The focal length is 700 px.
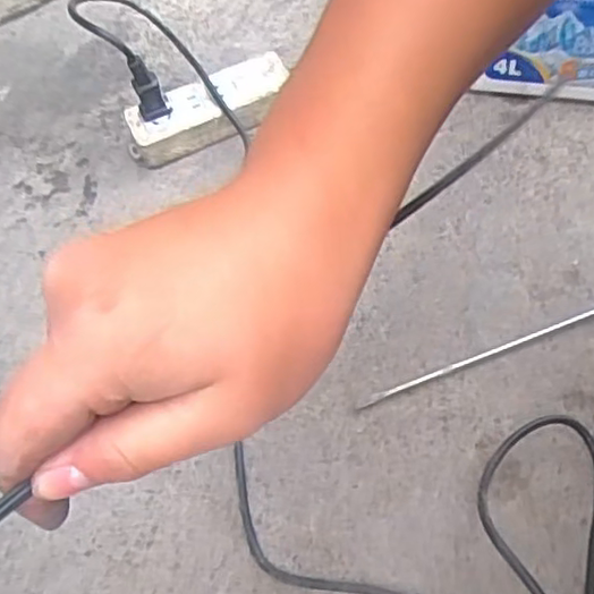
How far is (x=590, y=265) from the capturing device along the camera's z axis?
552 millimetres

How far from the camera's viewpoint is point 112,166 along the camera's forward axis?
2.183 ft

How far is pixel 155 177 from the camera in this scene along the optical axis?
0.649 m

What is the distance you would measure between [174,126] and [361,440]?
328 millimetres

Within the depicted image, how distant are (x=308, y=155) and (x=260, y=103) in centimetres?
44.9

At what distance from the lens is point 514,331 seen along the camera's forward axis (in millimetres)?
529

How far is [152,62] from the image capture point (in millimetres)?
741

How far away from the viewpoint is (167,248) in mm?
204

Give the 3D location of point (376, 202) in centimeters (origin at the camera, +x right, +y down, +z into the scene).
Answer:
(2.6, -2.9, 22.4)

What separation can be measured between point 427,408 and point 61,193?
385 mm

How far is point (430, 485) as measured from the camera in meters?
0.474

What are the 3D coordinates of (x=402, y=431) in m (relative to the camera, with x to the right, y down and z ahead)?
(0.079, 0.100, 0.497)

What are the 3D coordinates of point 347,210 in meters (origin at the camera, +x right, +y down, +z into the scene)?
(0.017, -0.026, 0.221)

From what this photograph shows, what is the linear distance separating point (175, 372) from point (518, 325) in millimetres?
396

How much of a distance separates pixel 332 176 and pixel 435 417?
32.3 centimetres

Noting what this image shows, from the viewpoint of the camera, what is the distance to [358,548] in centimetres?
45.7

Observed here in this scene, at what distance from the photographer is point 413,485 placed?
0.475 meters
